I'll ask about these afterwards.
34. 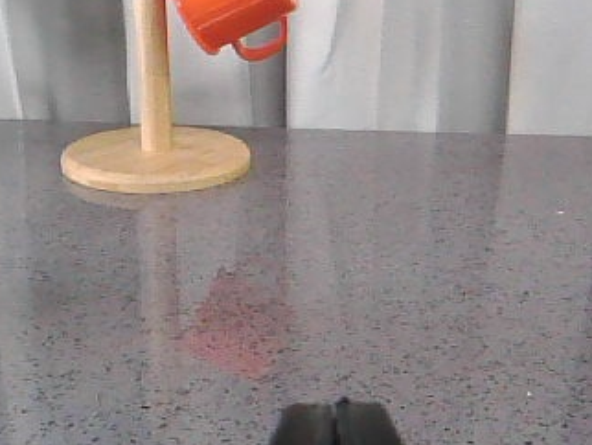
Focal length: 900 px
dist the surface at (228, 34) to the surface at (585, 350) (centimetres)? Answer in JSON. {"estimate_cm": 32.0}
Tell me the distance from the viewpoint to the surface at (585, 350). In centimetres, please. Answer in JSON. {"estimate_cm": 40.2}
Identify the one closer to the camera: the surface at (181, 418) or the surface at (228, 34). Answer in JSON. {"estimate": "surface at (181, 418)"}
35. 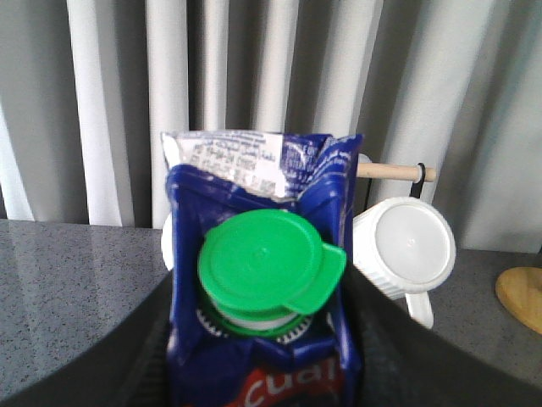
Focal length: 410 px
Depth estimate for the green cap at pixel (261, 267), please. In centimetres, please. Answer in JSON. {"estimate_cm": 8.9}
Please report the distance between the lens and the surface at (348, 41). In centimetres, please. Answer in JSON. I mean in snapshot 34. {"estimate_cm": 73.3}
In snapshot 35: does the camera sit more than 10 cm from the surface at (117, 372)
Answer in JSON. {"estimate": false}
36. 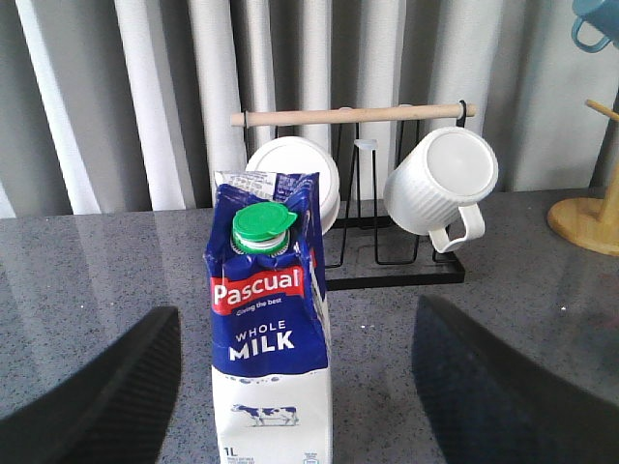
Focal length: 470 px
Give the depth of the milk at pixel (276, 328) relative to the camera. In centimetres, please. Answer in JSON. {"estimate_cm": 25.6}
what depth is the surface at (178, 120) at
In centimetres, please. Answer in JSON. {"estimate_cm": 60.8}
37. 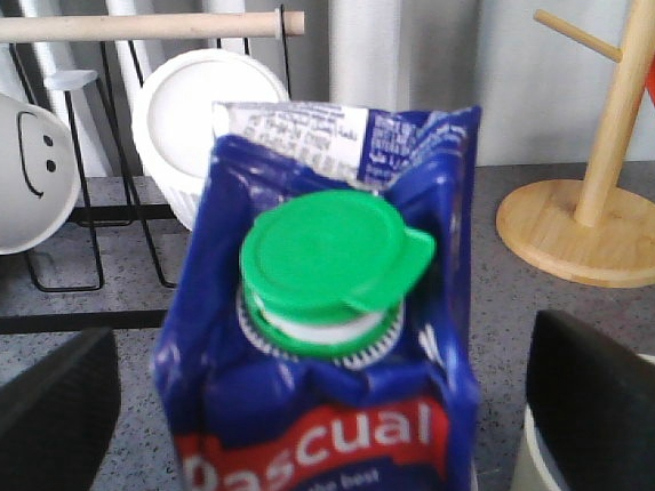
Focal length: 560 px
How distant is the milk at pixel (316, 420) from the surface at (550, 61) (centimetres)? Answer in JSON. {"estimate_cm": 46.4}
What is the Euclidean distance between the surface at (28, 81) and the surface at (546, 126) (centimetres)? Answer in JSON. {"estimate_cm": 43.9}
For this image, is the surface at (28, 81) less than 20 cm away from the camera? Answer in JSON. {"estimate": false}
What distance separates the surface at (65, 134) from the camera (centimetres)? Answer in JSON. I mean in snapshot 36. {"estimate_cm": 59.2}
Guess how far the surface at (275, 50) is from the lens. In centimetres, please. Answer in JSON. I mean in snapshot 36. {"estimate_cm": 57.4}
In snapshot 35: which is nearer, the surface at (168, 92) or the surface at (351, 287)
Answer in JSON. {"estimate": "surface at (351, 287)"}
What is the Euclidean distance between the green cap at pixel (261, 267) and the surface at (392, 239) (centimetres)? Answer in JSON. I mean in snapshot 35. {"estimate_cm": 25.2}
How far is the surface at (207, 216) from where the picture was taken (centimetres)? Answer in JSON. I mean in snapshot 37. {"estimate_cm": 10.1}
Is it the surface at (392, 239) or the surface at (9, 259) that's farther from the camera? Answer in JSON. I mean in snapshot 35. {"estimate": "surface at (9, 259)"}
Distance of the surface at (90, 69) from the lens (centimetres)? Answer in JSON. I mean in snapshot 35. {"estimate_cm": 46.1}
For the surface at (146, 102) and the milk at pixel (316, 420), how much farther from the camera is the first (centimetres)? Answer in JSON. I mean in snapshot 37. {"estimate_cm": 16.7}
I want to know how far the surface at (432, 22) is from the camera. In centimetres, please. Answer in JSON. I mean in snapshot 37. {"estimate_cm": 44.6}
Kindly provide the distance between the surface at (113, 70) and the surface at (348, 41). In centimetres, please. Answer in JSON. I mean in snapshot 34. {"estimate_cm": 20.6}
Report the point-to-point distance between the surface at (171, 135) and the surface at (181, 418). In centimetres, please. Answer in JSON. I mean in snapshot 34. {"estimate_cm": 33.7}
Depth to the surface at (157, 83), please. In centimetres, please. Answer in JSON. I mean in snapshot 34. {"estimate_cm": 63.4}
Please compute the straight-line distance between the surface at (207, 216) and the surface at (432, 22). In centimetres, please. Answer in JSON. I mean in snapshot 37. {"estimate_cm": 40.2}
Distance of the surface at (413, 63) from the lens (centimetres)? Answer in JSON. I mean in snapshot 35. {"estimate_cm": 50.1}
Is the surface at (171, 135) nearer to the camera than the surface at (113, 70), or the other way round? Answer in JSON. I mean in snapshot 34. {"estimate": "surface at (171, 135)"}
